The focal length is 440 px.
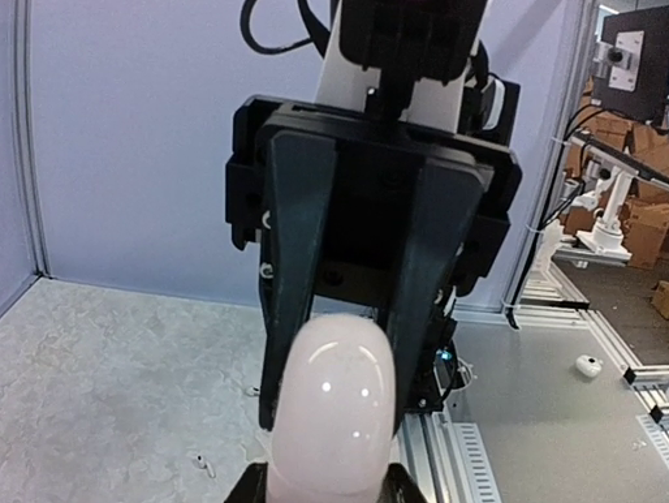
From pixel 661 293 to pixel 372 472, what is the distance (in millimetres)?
3635

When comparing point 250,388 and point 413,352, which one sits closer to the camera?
point 413,352

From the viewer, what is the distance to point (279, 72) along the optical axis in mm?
699

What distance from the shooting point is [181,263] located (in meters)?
0.85

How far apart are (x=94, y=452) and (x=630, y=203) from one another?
4209 millimetres

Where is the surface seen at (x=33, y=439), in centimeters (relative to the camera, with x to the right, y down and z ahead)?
(-39.6, 24.8, 45.4)

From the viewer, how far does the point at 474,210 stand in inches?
4.85

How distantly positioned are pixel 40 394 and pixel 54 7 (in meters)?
0.67

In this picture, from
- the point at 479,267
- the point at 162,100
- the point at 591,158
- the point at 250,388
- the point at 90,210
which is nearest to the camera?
the point at 479,267

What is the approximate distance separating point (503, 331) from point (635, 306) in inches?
104.04

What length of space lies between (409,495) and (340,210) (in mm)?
100

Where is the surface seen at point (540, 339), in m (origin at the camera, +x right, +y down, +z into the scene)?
(0.424, 0.179, 0.832)

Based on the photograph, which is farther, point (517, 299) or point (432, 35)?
point (517, 299)

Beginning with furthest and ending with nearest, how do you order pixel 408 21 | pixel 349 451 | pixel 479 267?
1. pixel 479 267
2. pixel 408 21
3. pixel 349 451

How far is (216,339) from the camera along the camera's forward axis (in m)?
0.72

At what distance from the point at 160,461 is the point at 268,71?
24.16 inches

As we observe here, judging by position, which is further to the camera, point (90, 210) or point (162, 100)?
point (90, 210)

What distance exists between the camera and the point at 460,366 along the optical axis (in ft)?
2.39

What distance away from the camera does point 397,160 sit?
134 mm

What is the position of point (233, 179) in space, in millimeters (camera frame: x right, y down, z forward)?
(-37, -26, 157)

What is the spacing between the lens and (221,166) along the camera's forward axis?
2.518ft

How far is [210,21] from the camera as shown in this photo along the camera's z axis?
65.6 cm

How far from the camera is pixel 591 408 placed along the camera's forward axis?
651 millimetres
